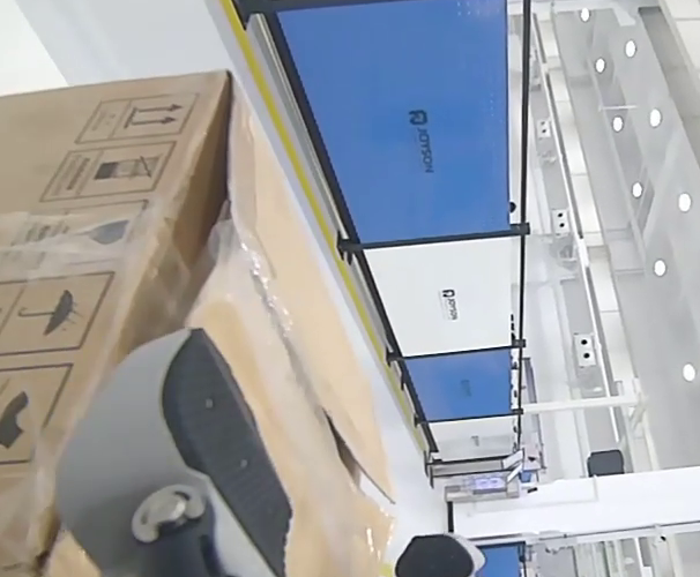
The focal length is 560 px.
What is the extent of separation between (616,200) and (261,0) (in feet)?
21.039

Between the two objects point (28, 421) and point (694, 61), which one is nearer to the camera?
point (28, 421)

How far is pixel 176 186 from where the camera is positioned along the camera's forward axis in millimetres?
243

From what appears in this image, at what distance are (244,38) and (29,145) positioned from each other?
7.473 ft

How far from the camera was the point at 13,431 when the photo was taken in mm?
174

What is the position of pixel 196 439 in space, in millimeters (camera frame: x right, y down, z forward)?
(-25, 25, 95)

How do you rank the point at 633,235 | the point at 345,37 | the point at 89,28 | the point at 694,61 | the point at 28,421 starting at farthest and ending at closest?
1. the point at 633,235
2. the point at 694,61
3. the point at 345,37
4. the point at 89,28
5. the point at 28,421

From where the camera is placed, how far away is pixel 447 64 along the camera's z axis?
96.54 inches

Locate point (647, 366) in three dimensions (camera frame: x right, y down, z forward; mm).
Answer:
(3764, 969, 6424)

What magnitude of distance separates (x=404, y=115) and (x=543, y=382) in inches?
188.75

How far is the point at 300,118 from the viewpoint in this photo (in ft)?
9.309

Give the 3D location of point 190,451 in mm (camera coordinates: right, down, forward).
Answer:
(-25, 26, 92)

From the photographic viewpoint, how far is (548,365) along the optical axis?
6.617 metres

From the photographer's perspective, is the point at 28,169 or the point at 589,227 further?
the point at 589,227

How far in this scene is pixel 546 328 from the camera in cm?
676.3

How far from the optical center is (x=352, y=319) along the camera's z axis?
11.928 ft

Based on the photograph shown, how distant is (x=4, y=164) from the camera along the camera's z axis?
27.7 centimetres

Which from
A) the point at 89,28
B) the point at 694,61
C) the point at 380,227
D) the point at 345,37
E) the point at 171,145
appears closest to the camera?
the point at 171,145

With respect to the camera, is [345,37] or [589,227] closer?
[345,37]

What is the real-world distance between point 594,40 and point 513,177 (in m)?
6.605

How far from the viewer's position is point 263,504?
10.3 centimetres

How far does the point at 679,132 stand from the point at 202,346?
806.5cm

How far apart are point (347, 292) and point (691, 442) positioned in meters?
5.003
